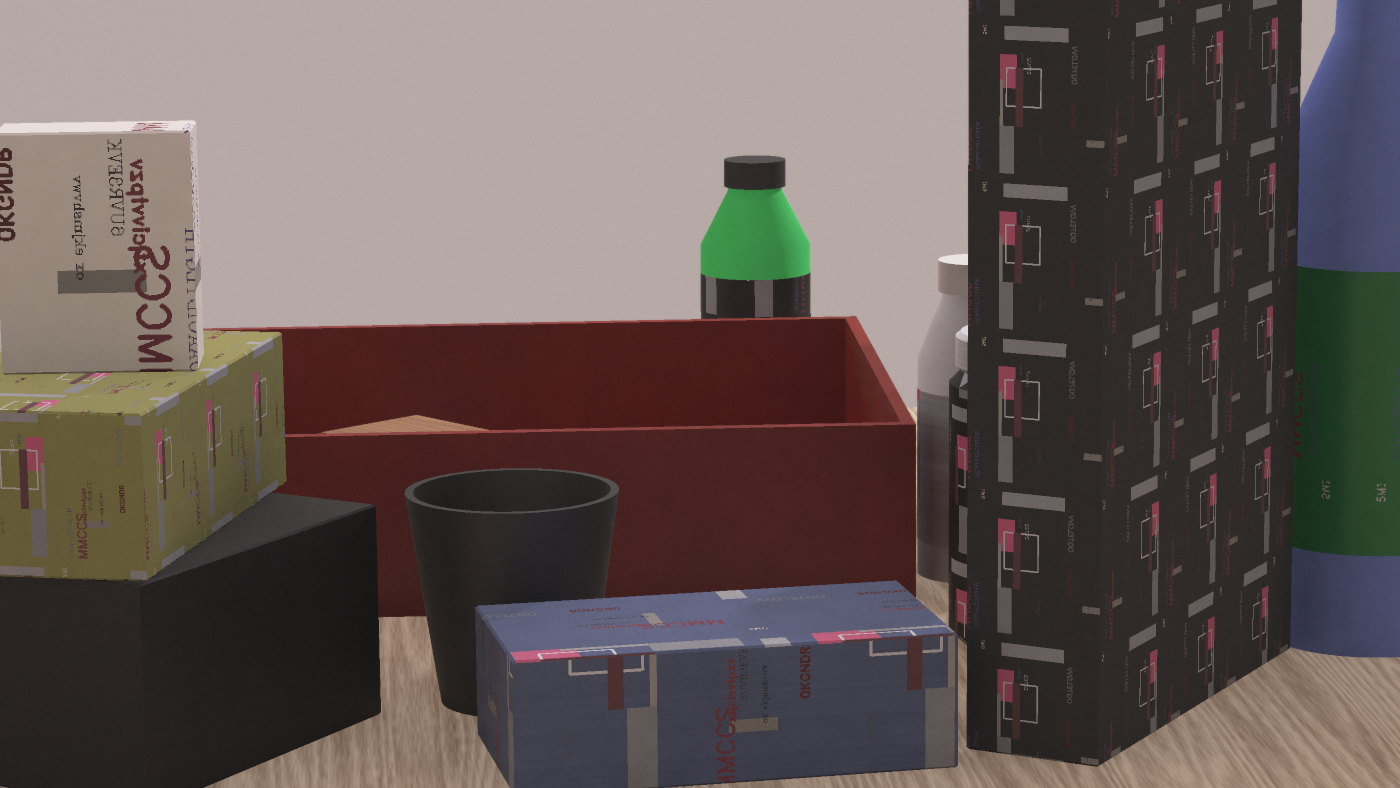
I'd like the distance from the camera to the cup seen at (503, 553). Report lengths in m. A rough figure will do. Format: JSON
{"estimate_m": 1.4}
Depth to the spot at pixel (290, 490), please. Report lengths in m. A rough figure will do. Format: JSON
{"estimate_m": 1.6}
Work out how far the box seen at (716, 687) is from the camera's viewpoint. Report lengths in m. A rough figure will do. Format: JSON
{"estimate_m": 1.4}
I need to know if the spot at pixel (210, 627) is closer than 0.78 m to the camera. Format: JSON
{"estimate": false}
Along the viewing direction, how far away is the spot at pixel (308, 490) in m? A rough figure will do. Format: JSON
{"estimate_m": 1.6}
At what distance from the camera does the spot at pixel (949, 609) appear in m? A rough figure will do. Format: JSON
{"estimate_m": 1.6}
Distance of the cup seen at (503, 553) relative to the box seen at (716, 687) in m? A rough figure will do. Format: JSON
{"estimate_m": 0.1}
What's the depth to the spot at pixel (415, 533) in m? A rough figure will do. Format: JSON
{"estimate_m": 1.5}
